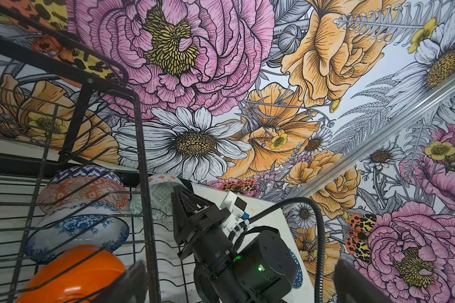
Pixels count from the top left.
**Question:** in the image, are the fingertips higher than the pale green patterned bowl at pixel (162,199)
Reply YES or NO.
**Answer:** NO.

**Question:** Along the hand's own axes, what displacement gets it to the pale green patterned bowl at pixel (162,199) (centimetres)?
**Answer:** In the end effector's own frame, reaching the pale green patterned bowl at pixel (162,199) takes a move of 19 centimetres to the left, 19 centimetres down and 31 centimetres forward.

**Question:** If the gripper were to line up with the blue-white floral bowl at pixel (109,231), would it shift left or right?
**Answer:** Left, no doubt.

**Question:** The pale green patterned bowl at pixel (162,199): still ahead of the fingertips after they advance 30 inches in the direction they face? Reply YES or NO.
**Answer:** NO

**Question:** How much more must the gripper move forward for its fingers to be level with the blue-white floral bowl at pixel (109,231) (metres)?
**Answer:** 0.18 metres from the fingertips.

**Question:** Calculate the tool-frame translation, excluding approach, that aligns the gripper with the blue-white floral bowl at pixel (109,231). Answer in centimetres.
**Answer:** To center the blue-white floral bowl at pixel (109,231) on the tool axis, the gripper moves 23 centimetres to the left and 16 centimetres down.

